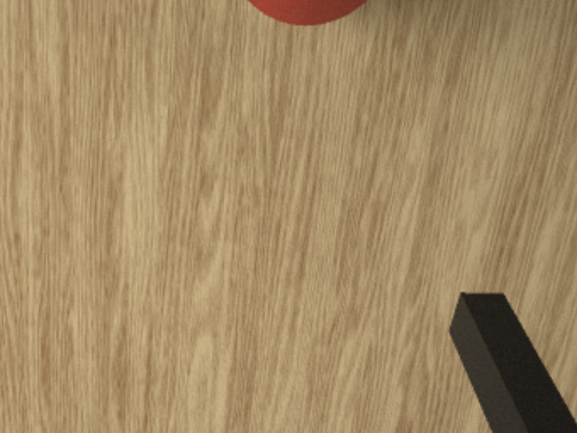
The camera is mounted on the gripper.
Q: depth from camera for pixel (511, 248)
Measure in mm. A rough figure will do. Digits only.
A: 408
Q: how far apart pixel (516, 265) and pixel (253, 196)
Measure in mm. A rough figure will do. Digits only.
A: 153
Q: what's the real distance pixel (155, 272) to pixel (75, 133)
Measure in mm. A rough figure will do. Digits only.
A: 100
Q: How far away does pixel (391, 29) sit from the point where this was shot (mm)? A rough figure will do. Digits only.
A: 375
